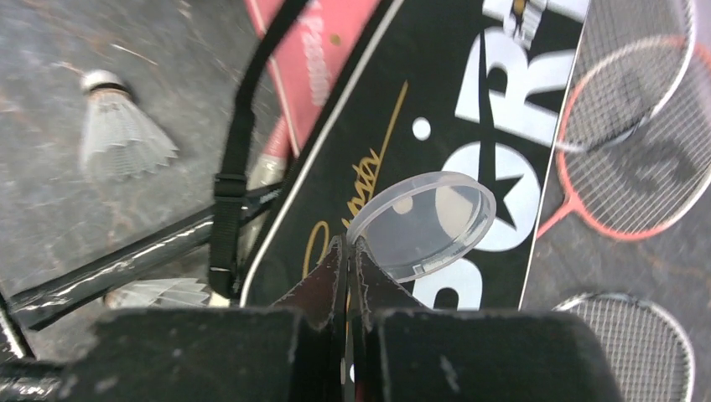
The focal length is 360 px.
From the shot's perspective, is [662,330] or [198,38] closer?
[198,38]

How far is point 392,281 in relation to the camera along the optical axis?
0.310ft

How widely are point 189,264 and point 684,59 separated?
1.810ft

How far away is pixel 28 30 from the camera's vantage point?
0.277 metres

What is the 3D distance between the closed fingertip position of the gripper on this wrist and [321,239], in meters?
0.126

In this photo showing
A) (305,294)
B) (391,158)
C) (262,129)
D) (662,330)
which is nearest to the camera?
(305,294)

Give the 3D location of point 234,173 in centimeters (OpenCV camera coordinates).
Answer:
(-8.3, -2.0, 25.3)

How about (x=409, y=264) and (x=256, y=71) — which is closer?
(x=409, y=264)

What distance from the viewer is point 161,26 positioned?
0.971 ft

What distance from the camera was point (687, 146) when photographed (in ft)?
1.328

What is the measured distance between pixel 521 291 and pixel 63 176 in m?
0.394

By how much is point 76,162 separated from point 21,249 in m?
0.079

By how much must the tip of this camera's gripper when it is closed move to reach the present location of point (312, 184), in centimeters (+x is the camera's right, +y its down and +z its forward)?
(-2.9, -3.0, 11.7)

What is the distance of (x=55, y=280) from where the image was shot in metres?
0.243

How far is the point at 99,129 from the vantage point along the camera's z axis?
0.253 meters

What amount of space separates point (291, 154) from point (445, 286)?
6.69 inches

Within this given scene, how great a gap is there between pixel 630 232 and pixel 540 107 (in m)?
0.193

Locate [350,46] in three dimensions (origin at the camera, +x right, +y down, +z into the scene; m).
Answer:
(-0.003, -0.126, 0.292)

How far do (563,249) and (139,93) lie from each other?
42.8 centimetres

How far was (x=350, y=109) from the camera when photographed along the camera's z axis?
10.77 inches

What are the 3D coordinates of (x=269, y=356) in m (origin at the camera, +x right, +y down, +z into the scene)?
(-0.007, 0.014, 0.032)

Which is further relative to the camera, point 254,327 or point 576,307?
point 576,307

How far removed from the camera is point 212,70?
305 millimetres

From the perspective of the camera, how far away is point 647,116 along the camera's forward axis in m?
0.390

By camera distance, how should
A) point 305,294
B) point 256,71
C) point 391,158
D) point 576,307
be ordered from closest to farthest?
point 305,294 < point 256,71 < point 391,158 < point 576,307

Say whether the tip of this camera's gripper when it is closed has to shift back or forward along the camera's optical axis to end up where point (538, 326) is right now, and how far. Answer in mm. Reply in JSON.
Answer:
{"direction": "back", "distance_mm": 116}

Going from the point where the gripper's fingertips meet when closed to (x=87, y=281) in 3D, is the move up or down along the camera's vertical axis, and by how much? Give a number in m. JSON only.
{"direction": "down", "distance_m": 0.038}
